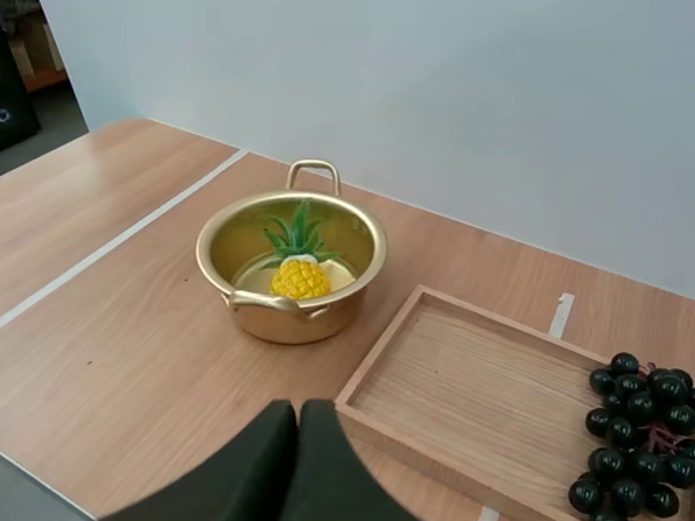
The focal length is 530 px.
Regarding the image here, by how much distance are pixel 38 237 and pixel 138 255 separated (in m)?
0.12

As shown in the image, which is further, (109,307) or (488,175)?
(488,175)

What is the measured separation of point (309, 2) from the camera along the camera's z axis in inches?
21.67

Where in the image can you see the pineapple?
[299,274]

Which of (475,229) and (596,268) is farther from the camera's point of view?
(475,229)

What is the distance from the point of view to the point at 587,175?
0.51 m

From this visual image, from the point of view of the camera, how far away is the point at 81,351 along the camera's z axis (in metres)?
0.46

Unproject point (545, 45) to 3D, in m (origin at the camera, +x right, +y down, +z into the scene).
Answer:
(0.173, -0.188, 0.460)

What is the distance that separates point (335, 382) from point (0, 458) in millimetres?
259

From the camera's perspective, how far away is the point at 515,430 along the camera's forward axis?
39.5 centimetres

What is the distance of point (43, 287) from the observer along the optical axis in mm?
519

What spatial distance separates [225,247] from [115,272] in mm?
128

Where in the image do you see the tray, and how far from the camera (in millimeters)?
[479,382], 429 millimeters

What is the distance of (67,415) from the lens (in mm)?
410

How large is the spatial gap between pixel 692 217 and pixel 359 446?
0.37m

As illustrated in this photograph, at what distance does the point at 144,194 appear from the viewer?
645mm

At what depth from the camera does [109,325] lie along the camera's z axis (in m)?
0.48

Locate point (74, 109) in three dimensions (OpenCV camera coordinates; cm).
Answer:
(-113.1, -62.5, 223.4)

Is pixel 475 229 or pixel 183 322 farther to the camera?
pixel 475 229
